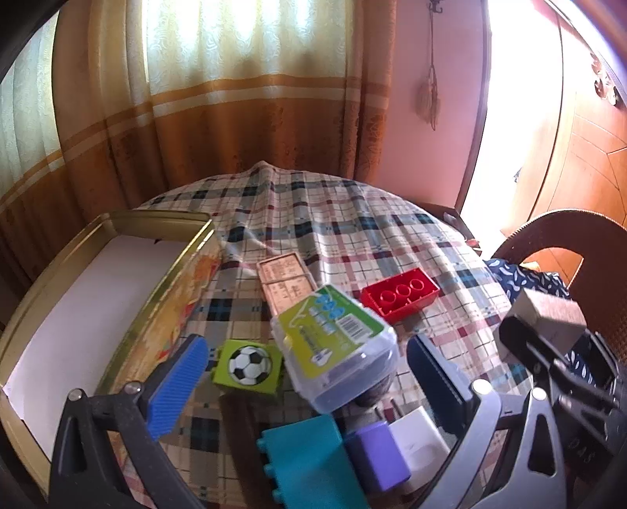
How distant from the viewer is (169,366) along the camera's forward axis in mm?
77

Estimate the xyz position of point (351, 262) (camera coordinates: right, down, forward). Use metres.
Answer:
(0.045, -0.005, 0.240)

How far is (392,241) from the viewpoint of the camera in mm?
257

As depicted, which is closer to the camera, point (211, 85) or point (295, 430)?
point (295, 430)

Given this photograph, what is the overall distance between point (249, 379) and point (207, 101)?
2.034 feet

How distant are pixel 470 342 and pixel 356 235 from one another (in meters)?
0.169

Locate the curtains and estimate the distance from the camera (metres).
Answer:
(243, 71), 0.444 metres

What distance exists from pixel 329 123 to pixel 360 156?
121 millimetres

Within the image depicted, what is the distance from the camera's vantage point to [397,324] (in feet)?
0.602

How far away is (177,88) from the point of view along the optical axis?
1.365 feet

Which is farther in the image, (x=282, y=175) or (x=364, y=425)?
(x=282, y=175)

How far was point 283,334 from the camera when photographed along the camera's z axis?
13.6cm

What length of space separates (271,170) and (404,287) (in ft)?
0.931

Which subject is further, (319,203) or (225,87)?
(225,87)

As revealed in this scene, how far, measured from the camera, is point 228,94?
0.455 m

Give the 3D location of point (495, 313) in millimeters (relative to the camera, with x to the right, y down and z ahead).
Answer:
(181, 44, 173)

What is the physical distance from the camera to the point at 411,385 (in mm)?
143

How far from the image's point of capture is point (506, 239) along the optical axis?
0.358 meters
